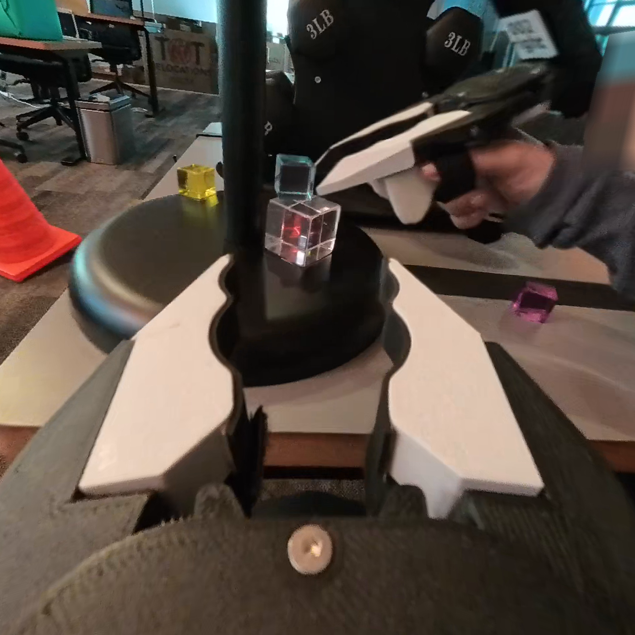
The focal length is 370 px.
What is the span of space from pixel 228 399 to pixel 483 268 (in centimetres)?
36.1

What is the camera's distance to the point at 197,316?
0.330 ft

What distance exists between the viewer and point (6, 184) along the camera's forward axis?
1250mm

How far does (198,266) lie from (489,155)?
20.8 centimetres

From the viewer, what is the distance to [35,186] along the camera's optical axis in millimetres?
2055

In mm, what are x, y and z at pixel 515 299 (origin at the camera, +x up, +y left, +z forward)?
(19, -180, 338)

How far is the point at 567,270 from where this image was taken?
40.1 centimetres

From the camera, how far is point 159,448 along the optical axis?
68mm

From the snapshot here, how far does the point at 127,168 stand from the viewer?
97.57 inches

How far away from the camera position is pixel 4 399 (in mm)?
187

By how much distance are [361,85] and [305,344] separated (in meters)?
0.356

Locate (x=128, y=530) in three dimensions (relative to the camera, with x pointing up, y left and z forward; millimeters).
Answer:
(-32, 28, 57)

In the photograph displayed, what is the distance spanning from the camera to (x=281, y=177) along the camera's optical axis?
248mm

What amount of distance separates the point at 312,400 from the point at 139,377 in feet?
0.462

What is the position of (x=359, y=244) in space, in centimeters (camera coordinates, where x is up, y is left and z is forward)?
(6.3, -3.6, 31.1)

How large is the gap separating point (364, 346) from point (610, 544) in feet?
0.643

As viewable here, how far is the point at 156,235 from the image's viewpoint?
27.5 centimetres
